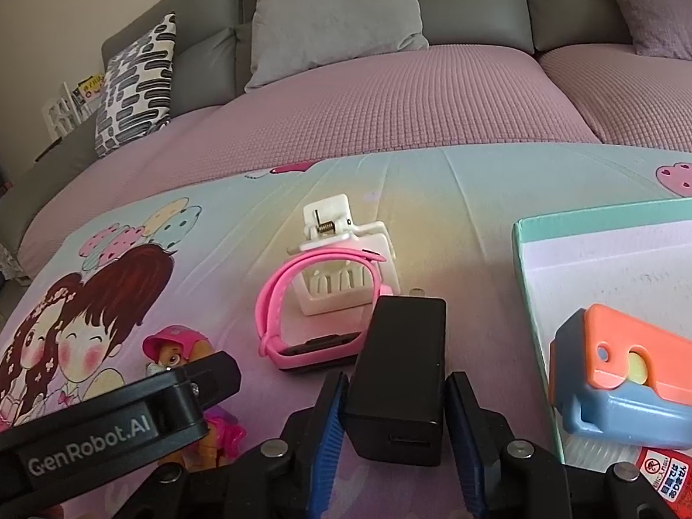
If this photo were placed immediately to the right of another photo, would the orange-and-blue toy be closer to the join than to this photo's outer edge?
(A) yes
(B) no
-> B
Suppose someone at the camera is told the orange-and-blue toy is rightward of the black charger block located at (x=393, y=411). Were they told the truth?
(A) yes
(B) no
-> A
